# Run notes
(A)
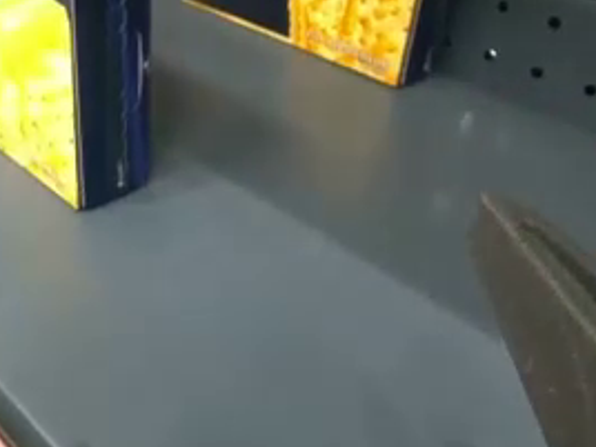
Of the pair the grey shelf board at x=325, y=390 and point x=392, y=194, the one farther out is point x=392, y=194.
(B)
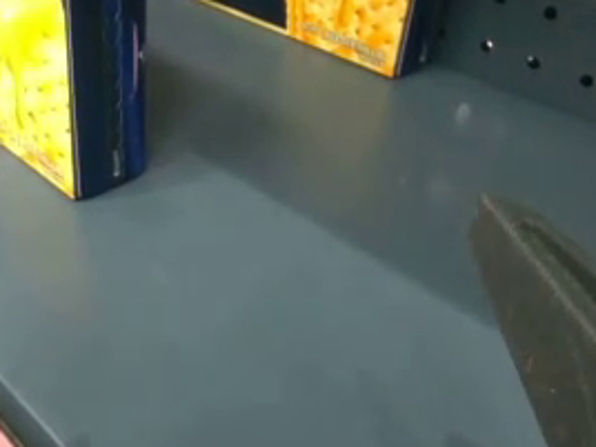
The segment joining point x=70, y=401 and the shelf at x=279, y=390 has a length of 8 cm.
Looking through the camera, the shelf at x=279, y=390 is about 29 cm away.
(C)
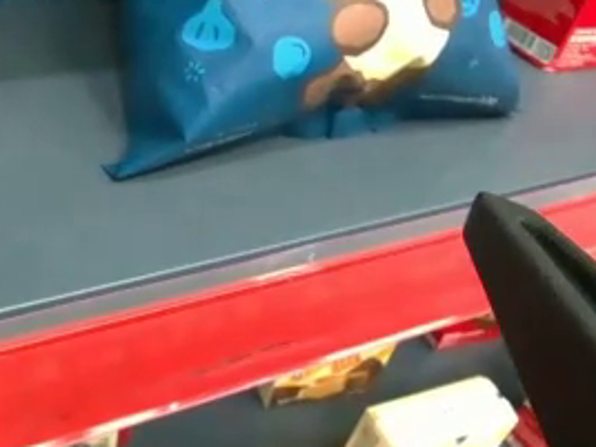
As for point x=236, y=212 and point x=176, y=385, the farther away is point x=236, y=212.
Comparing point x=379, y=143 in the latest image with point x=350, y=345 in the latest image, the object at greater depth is point x=379, y=143 in the latest image.
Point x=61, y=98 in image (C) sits 32 cm from the camera.
